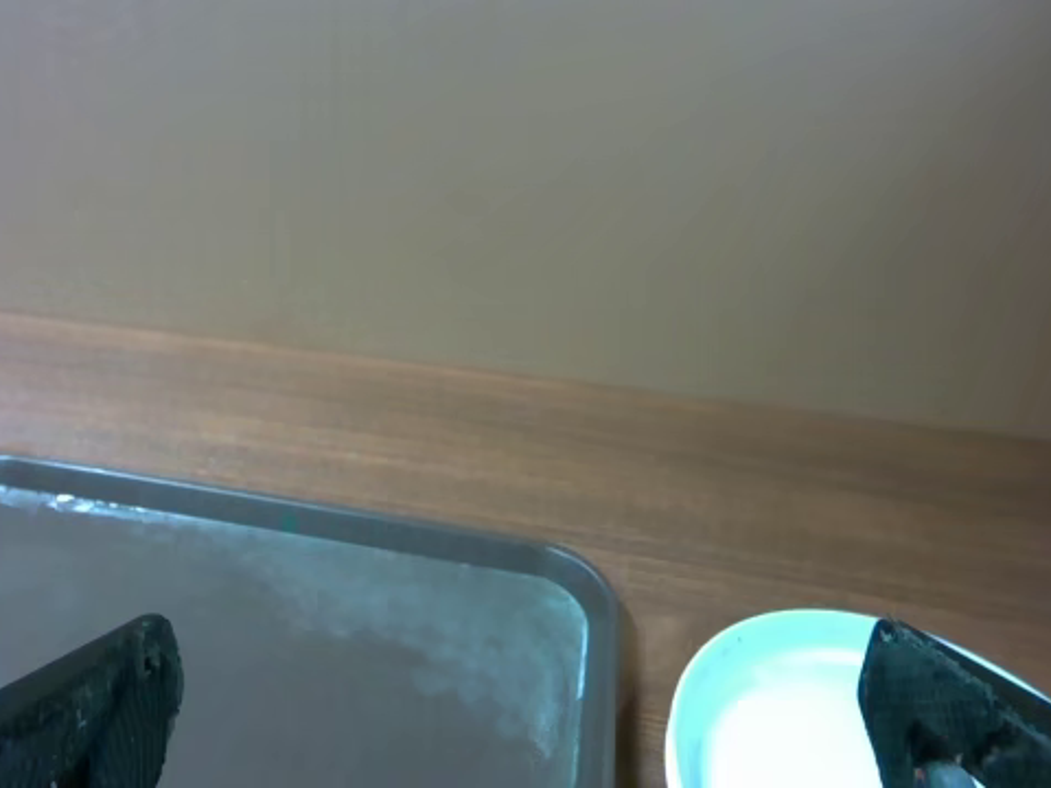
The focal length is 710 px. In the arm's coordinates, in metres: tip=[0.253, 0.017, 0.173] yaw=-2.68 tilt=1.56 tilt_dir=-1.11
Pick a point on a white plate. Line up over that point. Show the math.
White plate: at (763, 719)
Going straight down, the gripper lands: below the picture
Offset right in the picture ≈ 0.122 m
Offset up in the picture ≈ 0.149 m
Picture right, in the arm's axes = (cos(yaw), sin(yaw)) = (cos(-2.68), sin(-2.68)) = (-0.895, -0.445)
Picture up, in the arm's axes = (-sin(yaw), cos(yaw)) = (0.445, -0.895)
Move = offset right × picture right + offset up × picture up = 0.122 × (-0.895, -0.445) + 0.149 × (0.445, -0.895) = (-0.043, -0.188) m
Goal = tip + move = (0.253, 0.017) + (-0.043, -0.188) = (0.210, -0.171) m
Length of the move = √((-0.043)² + (-0.188)²) = 0.193 m
Already lined up (within 0.02 m)? 0.193 ≥ 0.02, so no
